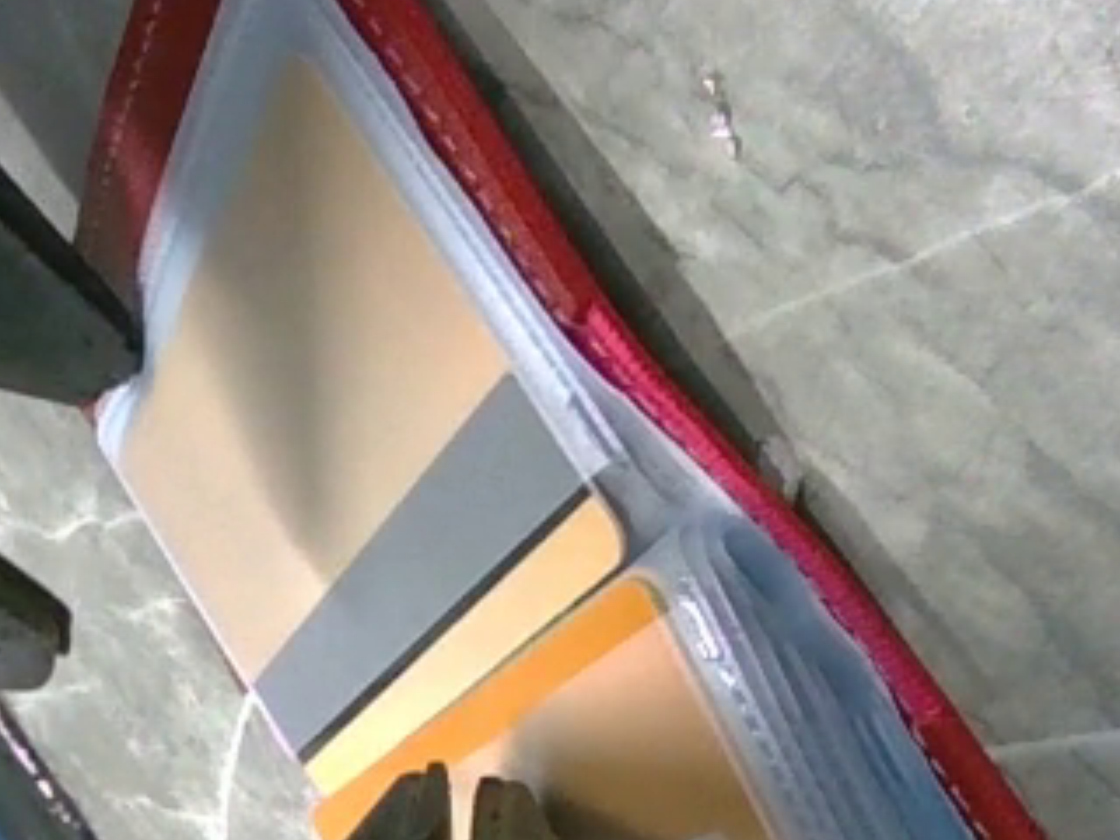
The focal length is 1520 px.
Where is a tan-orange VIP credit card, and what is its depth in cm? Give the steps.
Position in the image: (383, 519)
Opposite edges: (200, 251), (481, 673)
Size in pixels = √((481 − 200)² + (673 − 251)²) = 507 px
Real size ≈ 5.6 cm
Distance from the camera = focal length × real size / size in pixels = 1520 × 5.6 / 507 = 16.8 cm
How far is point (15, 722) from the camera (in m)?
0.33
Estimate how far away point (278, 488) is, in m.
0.17
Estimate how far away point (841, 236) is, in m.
0.11
